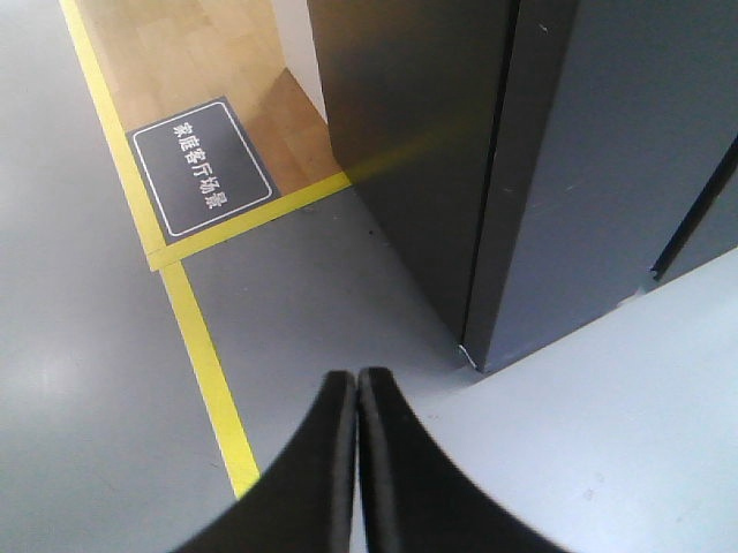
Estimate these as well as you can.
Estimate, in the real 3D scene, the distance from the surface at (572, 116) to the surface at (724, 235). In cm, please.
74.5 centimetres
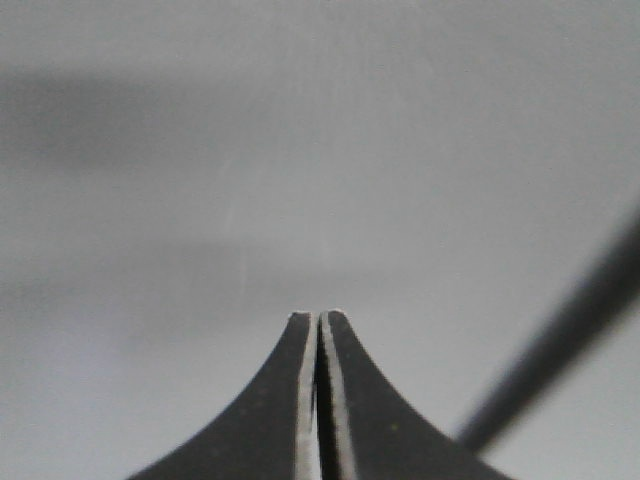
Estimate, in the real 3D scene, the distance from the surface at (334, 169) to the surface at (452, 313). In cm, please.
10.1 centimetres
